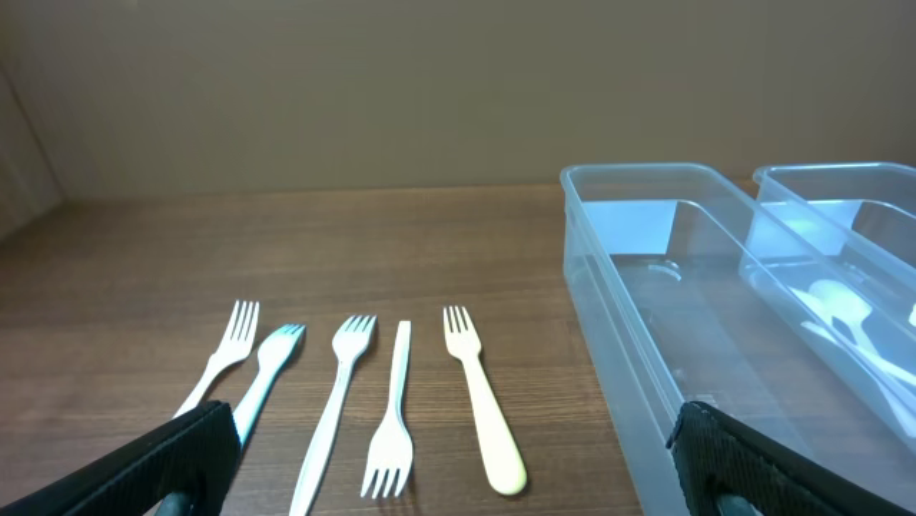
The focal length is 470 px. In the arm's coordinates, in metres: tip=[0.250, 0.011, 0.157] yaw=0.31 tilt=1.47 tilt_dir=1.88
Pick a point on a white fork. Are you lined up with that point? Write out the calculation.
White fork: pixel (390, 460)
Going straight down, the gripper lands: below the picture
Error right in the picture ≈ -0.044 m
Error up in the picture ≈ 0.108 m
Picture right, in the arm's axes = (cos(yaw), sin(yaw)) = (cos(0.31), sin(0.31)) = (0.952, 0.305)
Picture up, in the arm's axes = (-sin(yaw), cos(yaw)) = (-0.305, 0.952)
Move = error right × picture right + error up × picture up = -0.044 × (0.952, 0.305) + 0.108 × (-0.305, 0.952) = (-0.075, 0.089) m
New position = tip + move = (0.250, 0.011) + (-0.075, 0.089) = (0.175, 0.100) m
Length of the move = √((-0.075)² + 0.089²) = 0.116 m
Lined up (within 0.02 m)? 0.116 ≥ 0.02, so no
